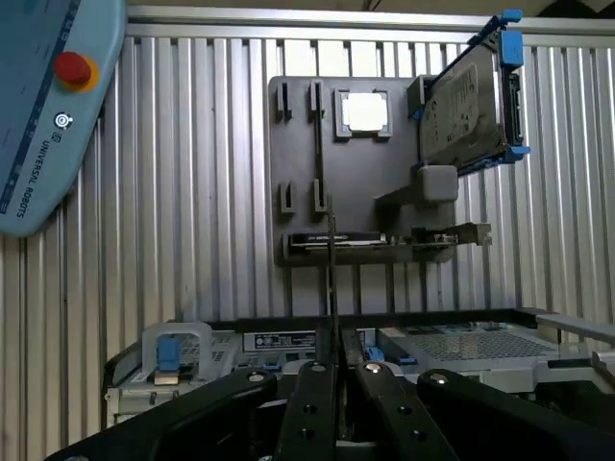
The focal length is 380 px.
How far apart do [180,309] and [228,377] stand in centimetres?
33.7

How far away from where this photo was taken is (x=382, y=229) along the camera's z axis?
43.2cm

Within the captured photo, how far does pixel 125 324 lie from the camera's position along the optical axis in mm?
406

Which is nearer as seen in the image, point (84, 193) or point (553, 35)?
point (84, 193)

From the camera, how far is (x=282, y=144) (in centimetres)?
42.7

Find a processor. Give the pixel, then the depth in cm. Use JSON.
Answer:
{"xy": [365, 112], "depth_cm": 42.1}

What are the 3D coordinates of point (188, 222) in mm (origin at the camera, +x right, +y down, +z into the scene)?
(-131, -14, 419)

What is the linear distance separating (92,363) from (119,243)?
13.1cm

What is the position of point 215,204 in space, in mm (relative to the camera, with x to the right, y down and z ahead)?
(-103, -35, 428)

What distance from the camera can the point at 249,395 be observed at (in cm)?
9.7

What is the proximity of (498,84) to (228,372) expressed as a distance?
0.305m

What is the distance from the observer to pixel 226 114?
43.1 centimetres

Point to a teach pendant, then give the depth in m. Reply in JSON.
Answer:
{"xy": [49, 105], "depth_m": 0.368}

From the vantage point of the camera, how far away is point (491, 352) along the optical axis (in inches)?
12.25

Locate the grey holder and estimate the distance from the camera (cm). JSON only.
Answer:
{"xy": [297, 163], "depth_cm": 42.6}

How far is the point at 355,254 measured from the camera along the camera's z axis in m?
0.420

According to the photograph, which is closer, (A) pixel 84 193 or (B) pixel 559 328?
(B) pixel 559 328

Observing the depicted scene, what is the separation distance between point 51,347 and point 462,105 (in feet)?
1.568

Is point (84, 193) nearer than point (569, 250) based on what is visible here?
Yes

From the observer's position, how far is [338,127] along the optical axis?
0.421 m

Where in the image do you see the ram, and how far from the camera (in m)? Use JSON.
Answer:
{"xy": [350, 238], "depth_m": 0.355}
